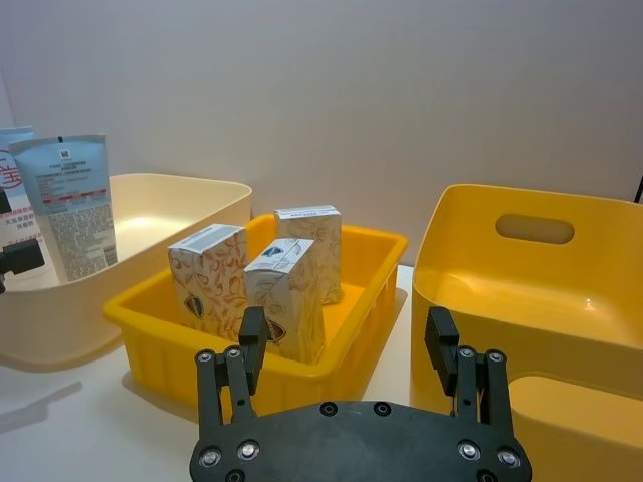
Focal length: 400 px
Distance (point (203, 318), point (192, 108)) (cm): 37
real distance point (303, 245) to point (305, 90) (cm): 27
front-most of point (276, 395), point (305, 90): point (276, 395)
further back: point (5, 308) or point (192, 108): point (192, 108)
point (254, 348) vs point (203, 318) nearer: point (254, 348)
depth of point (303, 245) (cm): 31
